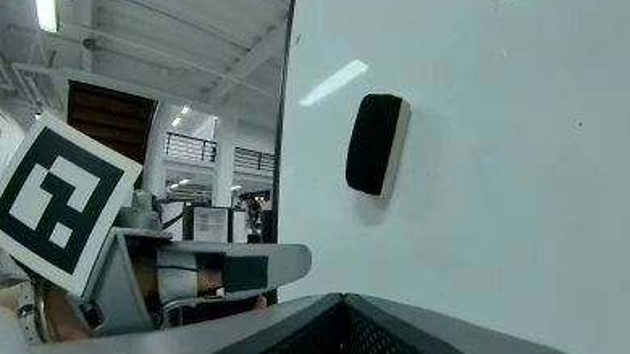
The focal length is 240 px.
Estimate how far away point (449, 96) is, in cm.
21.0
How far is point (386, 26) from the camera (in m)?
0.260
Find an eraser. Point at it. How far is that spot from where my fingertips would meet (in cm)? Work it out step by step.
Where the fingertips would meet: pixel (335, 298), depth ≈ 10.7 cm
Eraser: pixel (377, 146), depth ≈ 24.3 cm
Forward = object depth - fingertip depth = 24.3 - 10.7 = 13.6 cm
Right of the fingertips ≈ 3.4 cm
Down from the fingertips ≈ -9.1 cm
Total distance = √(forward² + right² + down²) = √(13.6² + 3.4² + (-9.1)²) = 16.7 cm
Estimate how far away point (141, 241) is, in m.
0.091
